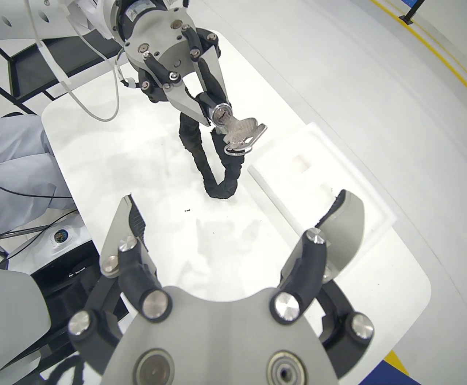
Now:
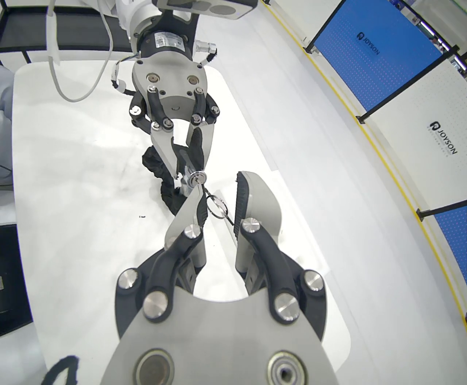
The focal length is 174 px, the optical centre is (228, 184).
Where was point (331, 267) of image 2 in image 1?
[400, 208]
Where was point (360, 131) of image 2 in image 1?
[409, 33]
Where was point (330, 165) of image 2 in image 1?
[379, 91]
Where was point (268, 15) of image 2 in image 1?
out of view
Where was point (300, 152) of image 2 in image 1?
[338, 87]
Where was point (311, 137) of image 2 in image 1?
[348, 64]
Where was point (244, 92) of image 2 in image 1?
[255, 40]
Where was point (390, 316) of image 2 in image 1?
out of view
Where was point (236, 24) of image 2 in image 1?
out of view
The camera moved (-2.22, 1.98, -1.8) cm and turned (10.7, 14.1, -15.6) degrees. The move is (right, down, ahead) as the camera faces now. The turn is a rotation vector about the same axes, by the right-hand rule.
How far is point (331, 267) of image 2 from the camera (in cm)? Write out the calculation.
Same point in image 1: (400, 208)
Lens distortion: too large to triangulate
Depth by eye ≈ 122.0 cm
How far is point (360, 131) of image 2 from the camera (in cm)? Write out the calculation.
Same point in image 1: (409, 33)
Lens distortion: too large to triangulate
Depth by eye ≈ 229.5 cm
